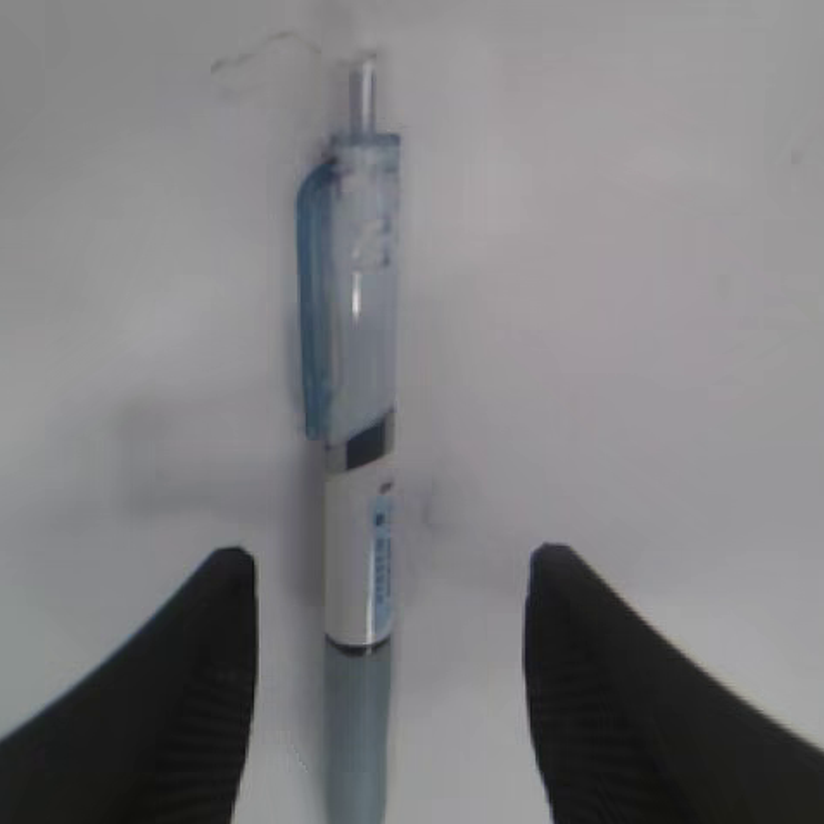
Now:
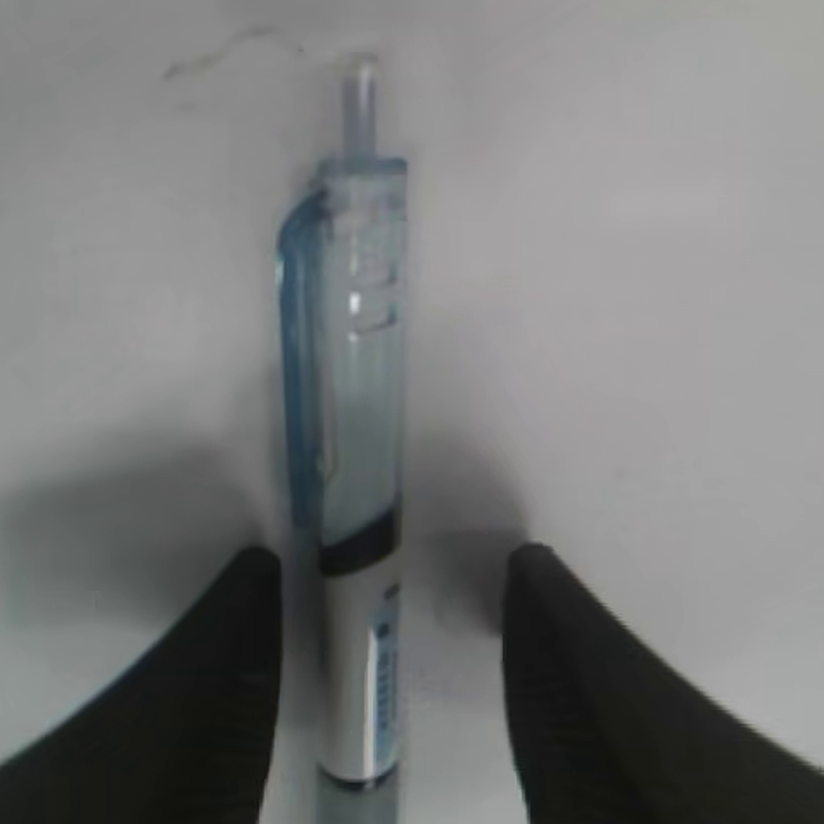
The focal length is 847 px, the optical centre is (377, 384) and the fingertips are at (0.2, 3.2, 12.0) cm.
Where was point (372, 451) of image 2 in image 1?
[371, 369]
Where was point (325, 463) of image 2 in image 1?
[332, 383]
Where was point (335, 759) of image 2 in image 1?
[340, 629]
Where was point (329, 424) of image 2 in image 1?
[336, 348]
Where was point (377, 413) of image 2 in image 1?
[375, 337]
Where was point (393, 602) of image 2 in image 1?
[387, 497]
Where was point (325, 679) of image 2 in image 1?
[329, 564]
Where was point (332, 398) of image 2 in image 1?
[339, 326]
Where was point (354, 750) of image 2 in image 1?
[357, 620]
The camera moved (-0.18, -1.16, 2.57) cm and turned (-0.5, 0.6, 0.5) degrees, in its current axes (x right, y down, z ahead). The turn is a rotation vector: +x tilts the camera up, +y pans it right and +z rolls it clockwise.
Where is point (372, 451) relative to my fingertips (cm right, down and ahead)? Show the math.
Match in image 1: (371, 369)
Lens distortion: small
With the camera's turn undone = (371, 369) rotated by (0.5, -0.6, -0.5) degrees = (362, 362)
Parallax in y = 362 - 451 = -89 px
Pixels from centre = 362 - 384 = -22 px
Depth = (focal length × move down - pixels from centre × move ahead) / parallax = (847 × (-1.16) - (-22) × 2.57) / (-89) = (-982.52 - (-56.54)) / (-89) = -925.98 / (-89) = 10.4 cm
Right of the camera = (x - centre x) × depth / focal length = (372 - 377) × 10.4 / 847 = -0.1 cm
Down from the camera = (y - centre y) × depth / focal length = (451 - 384) × 10.4 / 847 = 0.8 cm
Offset = (right, down, depth) - fingertips = (-0.1, 0.8, 10.4) - (0.2, 3.2, 12.0) = (-0.3, -2.4, -1.6) cm
If I closed now, would that point be between the fingertips? no
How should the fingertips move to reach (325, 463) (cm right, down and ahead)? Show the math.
Match in image 1: (332, 383)
Lens distortion: small
With the camera's turn undone = (332, 383) rotated by (0.5, -0.6, -0.5) degrees = (323, 376)
Parallax in y = 376 - 463 = -87 px
Pixels from centre = 376 - 384 = -8 px
Depth = (focal length × move down - pixels from centre × move ahead) / parallax = (847 × (-1.16) - (-8) × 2.57) / (-87) = (-982.52 - (-20.56)) / (-87) = -961.96 / (-87) = 11.1 cm
Right of the camera = (x - centre x) × depth / focal length = (325 - 377) × 11.1 / 847 = -0.7 cm
Down from the camera = (y - centre y) × depth / focal length = (463 - 384) × 11.1 / 847 = 1.0 cm
Offset = (right, down, depth) - fingertips = (-0.7, 1.0, 11.1) - (0.2, 3.2, 12.0) = (-0.9, -2.2, -0.9) cm
If I closed now, would that point be between the fingertips? no
